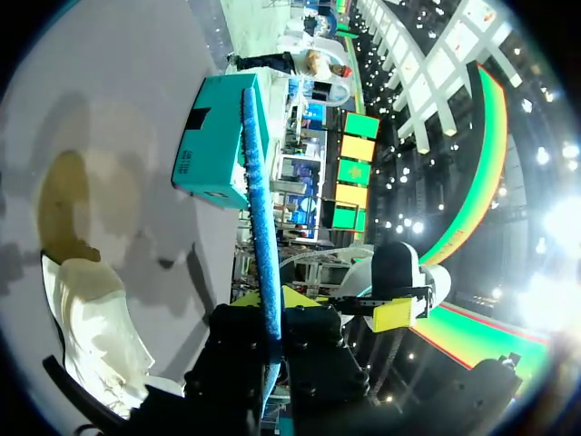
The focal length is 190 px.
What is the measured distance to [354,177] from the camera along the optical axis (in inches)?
264.04

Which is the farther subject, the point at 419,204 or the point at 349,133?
the point at 349,133

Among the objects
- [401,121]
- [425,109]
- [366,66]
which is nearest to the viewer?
[425,109]

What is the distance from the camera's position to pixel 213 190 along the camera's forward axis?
39.9 cm

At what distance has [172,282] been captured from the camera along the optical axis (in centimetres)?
38.4

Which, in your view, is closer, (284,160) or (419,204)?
(419,204)

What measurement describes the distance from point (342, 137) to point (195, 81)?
7026 millimetres

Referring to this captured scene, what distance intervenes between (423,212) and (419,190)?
68.2 centimetres

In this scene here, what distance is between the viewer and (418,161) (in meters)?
4.694

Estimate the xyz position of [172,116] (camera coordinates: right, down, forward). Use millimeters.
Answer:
(-227, -205, 304)

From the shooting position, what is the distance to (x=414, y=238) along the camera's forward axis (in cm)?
455.7

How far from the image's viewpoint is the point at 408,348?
3.565m

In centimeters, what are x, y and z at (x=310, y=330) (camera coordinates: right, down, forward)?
(1.0, 4.2, 6.3)

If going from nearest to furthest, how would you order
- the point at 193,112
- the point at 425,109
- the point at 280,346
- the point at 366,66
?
the point at 280,346 < the point at 193,112 < the point at 425,109 < the point at 366,66

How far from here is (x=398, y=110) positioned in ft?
17.529

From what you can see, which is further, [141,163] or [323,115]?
[323,115]

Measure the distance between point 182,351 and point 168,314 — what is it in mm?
160

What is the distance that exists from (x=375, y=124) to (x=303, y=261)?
20.857 feet

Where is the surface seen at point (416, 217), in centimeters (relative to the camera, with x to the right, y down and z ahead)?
(382.9, 0.0, 464.3)

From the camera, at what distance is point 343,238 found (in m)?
6.245

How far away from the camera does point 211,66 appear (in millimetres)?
379

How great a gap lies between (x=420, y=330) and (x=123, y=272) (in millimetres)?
4988

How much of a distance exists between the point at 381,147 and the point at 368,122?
1.140m
